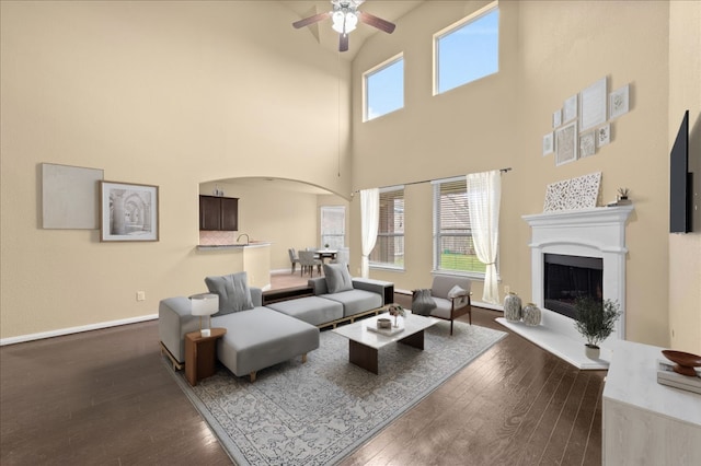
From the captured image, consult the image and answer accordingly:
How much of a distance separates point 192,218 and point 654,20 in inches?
252

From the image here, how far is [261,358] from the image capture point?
106 inches

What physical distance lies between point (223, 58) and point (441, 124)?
431 cm

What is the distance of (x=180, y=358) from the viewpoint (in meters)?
2.84

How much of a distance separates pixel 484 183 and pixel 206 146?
4.99 metres

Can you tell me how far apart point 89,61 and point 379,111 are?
17.7 feet

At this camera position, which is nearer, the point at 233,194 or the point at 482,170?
the point at 482,170

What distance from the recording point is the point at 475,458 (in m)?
1.82

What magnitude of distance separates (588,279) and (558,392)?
69.4 inches

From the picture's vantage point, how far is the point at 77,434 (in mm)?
2023

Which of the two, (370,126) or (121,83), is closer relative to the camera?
(121,83)

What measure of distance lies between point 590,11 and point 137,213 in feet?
21.8

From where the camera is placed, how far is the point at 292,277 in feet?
29.8

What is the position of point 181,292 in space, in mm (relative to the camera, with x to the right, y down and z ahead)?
(-2858, 1008, 5008)

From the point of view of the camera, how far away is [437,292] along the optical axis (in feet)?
15.0

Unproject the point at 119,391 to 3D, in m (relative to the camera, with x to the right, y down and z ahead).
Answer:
(-2.00, 1.38, 2.58)

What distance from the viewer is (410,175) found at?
6.43 metres

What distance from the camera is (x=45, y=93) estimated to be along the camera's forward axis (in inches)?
153

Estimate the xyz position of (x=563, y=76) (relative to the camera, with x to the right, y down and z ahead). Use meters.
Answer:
(2.83, -2.09, 3.94)

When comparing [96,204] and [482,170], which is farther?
[482,170]

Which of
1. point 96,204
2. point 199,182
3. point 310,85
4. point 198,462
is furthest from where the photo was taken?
point 310,85

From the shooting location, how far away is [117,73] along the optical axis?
14.4 feet

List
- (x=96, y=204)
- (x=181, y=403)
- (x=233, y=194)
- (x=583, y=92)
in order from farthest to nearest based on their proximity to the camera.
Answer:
(x=233, y=194), (x=96, y=204), (x=583, y=92), (x=181, y=403)
